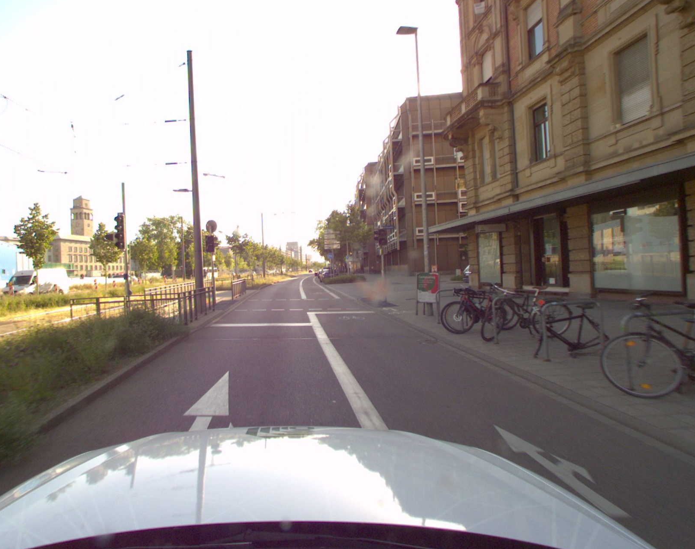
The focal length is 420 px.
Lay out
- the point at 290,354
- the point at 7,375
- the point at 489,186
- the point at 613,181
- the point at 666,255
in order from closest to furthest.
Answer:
1. the point at 7,375
2. the point at 290,354
3. the point at 613,181
4. the point at 666,255
5. the point at 489,186

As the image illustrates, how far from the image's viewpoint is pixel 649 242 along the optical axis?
13414 millimetres

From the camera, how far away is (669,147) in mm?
12695

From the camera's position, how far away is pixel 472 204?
22.4 meters

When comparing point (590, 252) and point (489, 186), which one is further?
point (489, 186)

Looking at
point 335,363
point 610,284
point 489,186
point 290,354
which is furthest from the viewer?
point 489,186

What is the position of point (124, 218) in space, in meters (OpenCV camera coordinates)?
(-7.20, -1.76, 12.41)

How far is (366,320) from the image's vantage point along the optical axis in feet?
40.3

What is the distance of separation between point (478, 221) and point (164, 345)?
51.0 ft

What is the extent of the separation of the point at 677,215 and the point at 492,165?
9731 millimetres

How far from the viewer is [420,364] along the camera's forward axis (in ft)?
22.5

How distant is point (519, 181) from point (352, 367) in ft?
50.4

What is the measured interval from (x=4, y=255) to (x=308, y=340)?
79.8 metres

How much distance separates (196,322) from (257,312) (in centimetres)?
310

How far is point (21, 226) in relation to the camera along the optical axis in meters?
21.6

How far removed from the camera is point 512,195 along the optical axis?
19368mm

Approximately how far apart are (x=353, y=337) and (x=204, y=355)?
11.5ft

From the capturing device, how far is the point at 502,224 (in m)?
19.6

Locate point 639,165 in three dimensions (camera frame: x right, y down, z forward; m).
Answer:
(6.72, -2.55, 11.21)

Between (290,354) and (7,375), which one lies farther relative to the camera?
(290,354)

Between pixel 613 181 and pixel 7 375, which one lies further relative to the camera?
pixel 613 181

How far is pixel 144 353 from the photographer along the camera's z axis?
22.2ft

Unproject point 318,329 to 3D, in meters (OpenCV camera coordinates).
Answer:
(-0.81, 1.36, 10.54)
